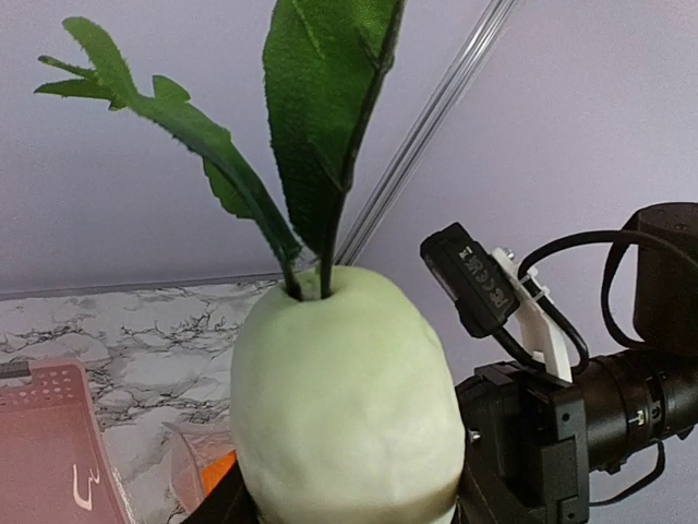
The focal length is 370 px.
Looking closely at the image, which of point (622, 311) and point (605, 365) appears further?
point (622, 311)

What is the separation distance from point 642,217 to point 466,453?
0.140m

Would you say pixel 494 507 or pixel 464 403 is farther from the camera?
pixel 464 403

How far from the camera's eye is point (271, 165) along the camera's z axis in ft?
1.818

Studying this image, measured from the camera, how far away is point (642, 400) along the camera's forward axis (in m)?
0.129

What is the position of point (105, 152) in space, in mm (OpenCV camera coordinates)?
(-316, -147, 374)

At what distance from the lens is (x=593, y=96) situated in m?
0.455

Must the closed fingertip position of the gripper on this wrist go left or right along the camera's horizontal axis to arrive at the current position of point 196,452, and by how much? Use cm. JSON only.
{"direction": "left", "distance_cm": 19.7}

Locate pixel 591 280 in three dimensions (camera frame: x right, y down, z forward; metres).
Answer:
(0.361, 0.016, 0.486)

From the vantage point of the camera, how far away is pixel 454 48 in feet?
1.882

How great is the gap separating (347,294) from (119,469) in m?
0.424

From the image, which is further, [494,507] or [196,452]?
[196,452]

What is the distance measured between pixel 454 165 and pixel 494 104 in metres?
0.138

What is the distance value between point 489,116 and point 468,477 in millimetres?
643

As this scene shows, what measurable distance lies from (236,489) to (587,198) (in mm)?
585

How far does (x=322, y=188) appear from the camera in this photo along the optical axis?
0.223 feet

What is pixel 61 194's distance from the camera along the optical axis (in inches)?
14.46

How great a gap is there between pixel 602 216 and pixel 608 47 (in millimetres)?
283

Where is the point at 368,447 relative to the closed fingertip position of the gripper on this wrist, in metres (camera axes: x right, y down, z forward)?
(0.001, -0.023, -0.036)

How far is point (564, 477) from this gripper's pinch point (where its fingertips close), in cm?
8.7

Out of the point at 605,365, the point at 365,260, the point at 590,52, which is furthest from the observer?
the point at 365,260

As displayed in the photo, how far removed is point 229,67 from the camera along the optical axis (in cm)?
40.0

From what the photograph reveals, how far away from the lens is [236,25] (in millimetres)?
363

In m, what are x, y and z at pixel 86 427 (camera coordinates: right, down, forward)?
(-0.317, 0.186, 0.327)

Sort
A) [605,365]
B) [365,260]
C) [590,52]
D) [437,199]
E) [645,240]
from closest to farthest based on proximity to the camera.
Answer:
[645,240]
[605,365]
[590,52]
[437,199]
[365,260]

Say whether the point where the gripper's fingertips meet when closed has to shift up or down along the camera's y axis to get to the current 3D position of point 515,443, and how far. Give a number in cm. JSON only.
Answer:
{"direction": "down", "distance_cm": 2.3}

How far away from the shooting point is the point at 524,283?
151mm
